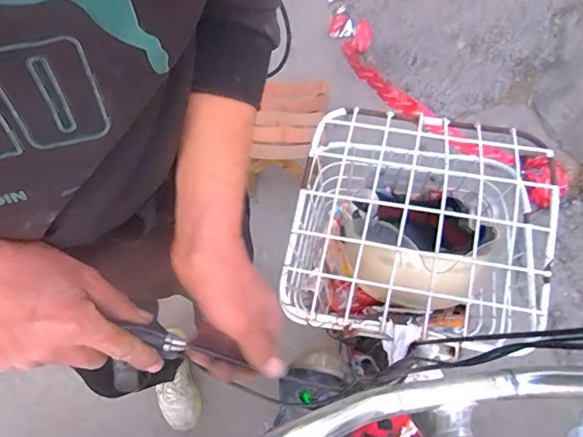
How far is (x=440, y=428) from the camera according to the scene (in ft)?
1.135

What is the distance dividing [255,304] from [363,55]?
1479 mm

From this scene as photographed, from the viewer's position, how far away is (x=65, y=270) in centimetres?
32.9

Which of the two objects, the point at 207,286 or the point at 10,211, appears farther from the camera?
the point at 207,286

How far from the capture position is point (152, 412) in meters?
1.199

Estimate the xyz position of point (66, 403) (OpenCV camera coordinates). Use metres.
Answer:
(-0.599, 0.495, 1.189)

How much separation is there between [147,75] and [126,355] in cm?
20.6

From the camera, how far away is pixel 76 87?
241 millimetres

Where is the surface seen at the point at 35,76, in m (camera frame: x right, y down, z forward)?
(-0.125, -0.069, 0.226)

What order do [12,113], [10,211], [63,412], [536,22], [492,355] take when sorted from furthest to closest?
1. [536,22]
2. [63,412]
3. [492,355]
4. [10,211]
5. [12,113]

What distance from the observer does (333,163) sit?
69.8cm

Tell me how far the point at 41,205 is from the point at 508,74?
65.84 inches

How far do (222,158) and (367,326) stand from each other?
0.315m

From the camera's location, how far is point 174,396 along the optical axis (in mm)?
1158

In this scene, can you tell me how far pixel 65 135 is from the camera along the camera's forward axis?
0.860 feet

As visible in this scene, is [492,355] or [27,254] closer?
[27,254]

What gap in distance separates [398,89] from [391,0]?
0.332 meters

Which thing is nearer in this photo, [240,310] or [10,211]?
[10,211]

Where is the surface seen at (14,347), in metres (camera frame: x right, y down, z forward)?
(-0.189, 0.088, 0.307)

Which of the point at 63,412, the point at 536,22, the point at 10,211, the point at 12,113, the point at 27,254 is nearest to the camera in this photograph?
the point at 12,113

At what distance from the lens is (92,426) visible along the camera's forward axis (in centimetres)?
117.3

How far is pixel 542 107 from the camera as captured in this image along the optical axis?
1.600 m

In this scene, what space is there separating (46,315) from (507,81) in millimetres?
1713
